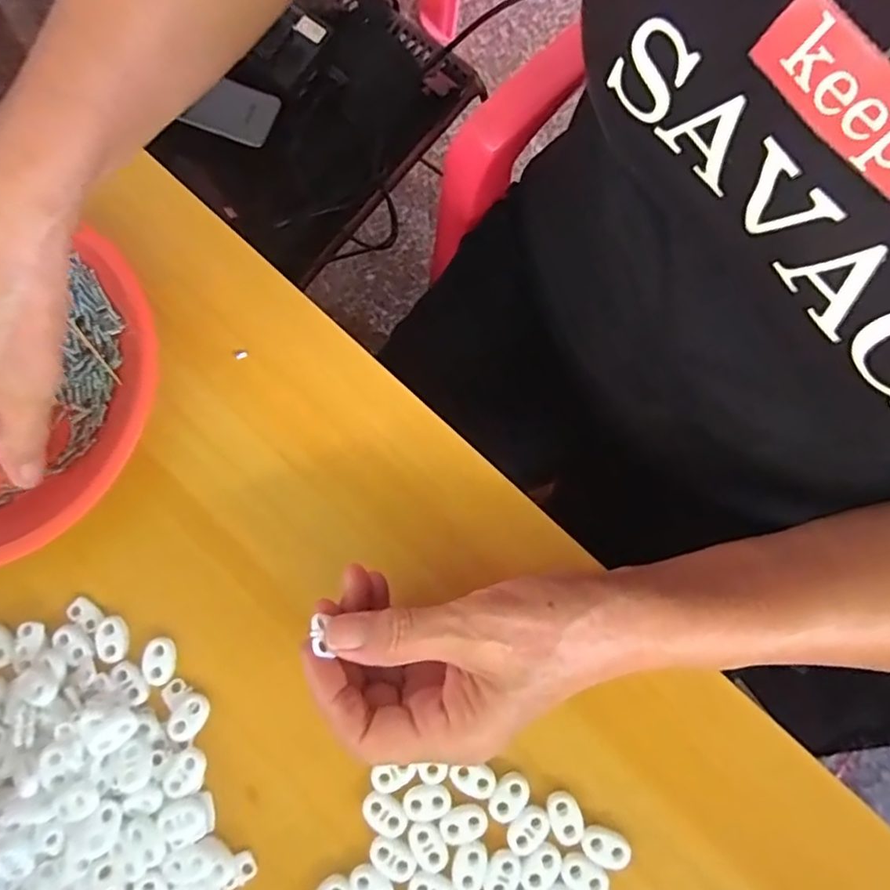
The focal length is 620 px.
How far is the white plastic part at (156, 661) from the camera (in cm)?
30.6
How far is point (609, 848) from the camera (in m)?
0.28
